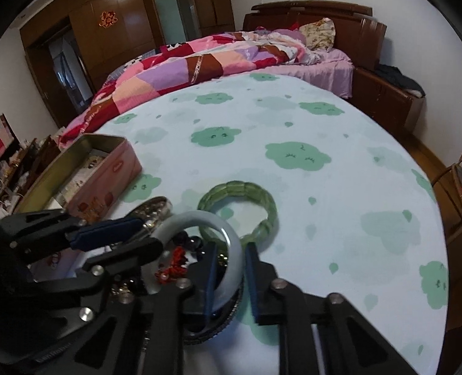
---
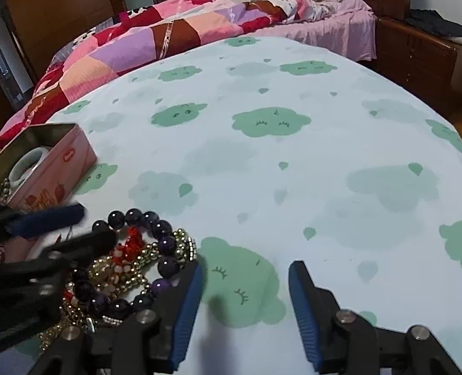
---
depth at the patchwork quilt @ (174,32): 872 mm.
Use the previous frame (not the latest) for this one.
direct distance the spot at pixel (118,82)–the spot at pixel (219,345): 1269 mm.
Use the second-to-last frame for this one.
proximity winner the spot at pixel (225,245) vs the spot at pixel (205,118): The spot at pixel (225,245).
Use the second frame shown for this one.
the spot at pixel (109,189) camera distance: 214 mm.
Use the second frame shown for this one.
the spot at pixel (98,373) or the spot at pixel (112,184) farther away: The spot at pixel (112,184).
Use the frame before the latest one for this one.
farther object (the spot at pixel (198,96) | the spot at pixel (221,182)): The spot at pixel (198,96).
